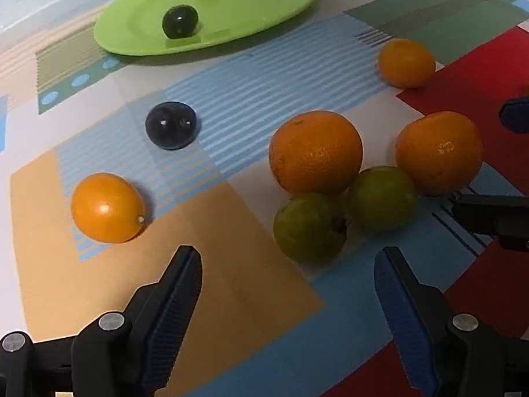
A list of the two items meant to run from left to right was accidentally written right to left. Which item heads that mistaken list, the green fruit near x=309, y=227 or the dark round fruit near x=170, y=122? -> the green fruit
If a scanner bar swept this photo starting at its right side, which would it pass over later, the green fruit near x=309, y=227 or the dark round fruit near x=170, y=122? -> the dark round fruit
